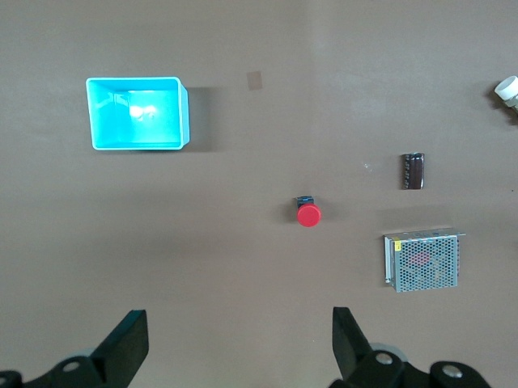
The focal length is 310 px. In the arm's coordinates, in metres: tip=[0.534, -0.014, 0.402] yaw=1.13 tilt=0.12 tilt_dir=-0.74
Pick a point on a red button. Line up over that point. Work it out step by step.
Red button: pixel (308, 213)
Where the gripper would land: (264, 185)
Gap right in the picture ≈ 0.073 m
Gap up in the picture ≈ -0.034 m
Picture right, in the arm's axes = (cos(yaw), sin(yaw)) = (cos(1.13), sin(1.13)) = (0.427, 0.904)
Picture up, in the arm's axes = (-sin(yaw), cos(yaw)) = (-0.904, 0.427)
Move = gap right * picture right + gap up * picture up = 0.073 * (0.427, 0.904) + (-0.034) * (-0.904, 0.427) = (0.062, 0.051) m
New position = tip + move = (0.534, -0.014) + (0.062, 0.051) = (0.596, 0.037) m
Distance to move = sqrt(0.062^2 + 0.051^2) = 0.080 m
Already lined up (within 0.02 m)? 0.080 >= 0.02, so no
